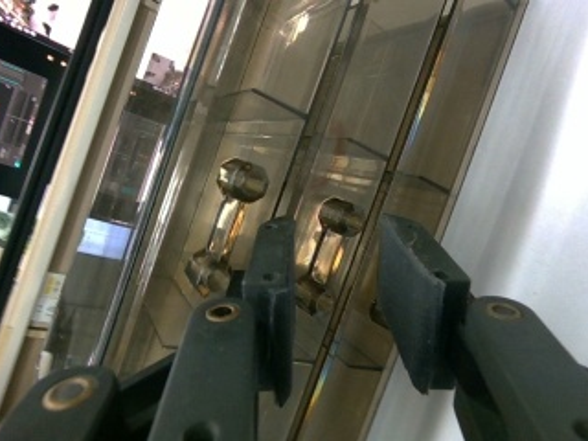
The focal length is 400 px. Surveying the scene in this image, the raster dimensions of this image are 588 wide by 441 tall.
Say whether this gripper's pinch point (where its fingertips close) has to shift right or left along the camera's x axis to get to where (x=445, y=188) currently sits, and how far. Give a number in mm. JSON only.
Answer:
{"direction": "right", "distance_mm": 43}

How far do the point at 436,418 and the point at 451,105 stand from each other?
10.7cm

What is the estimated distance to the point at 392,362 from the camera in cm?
15.0

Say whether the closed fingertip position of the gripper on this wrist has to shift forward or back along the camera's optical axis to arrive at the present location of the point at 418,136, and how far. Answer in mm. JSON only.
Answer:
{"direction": "forward", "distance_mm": 20}

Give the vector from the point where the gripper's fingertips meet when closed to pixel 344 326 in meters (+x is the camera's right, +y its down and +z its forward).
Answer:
(0.005, 0.028, 0.022)

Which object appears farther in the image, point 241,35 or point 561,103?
point 561,103

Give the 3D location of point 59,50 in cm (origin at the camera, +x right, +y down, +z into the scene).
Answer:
(-83.3, -60.6, 143.4)

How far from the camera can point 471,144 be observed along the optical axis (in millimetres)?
147

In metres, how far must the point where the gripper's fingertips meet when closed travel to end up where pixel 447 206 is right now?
0.06

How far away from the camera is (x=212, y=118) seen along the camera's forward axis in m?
0.10

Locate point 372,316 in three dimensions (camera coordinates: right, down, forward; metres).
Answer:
(0.027, 0.033, 0.136)

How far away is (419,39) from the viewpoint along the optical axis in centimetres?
12.6

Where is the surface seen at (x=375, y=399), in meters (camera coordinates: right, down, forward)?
(0.031, 0.069, 0.151)

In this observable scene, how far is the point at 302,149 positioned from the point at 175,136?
0.04 m

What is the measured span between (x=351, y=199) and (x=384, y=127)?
1.00 inches

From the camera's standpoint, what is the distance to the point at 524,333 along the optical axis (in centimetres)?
6.1

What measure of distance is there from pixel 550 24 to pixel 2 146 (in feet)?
5.51

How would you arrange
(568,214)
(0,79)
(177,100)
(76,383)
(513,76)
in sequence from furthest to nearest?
(0,79) → (513,76) → (568,214) → (177,100) → (76,383)

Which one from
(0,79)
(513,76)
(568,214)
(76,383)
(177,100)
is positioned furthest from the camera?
(0,79)

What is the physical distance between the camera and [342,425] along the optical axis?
0.481 ft

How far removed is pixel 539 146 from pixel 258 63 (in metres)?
0.10

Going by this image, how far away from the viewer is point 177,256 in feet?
0.33

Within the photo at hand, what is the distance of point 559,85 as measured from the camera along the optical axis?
5.07 inches

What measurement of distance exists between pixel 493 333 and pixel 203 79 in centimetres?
8.0

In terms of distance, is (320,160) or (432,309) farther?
(320,160)

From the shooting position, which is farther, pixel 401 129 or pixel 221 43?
pixel 401 129

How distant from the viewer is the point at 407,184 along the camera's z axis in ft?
0.44
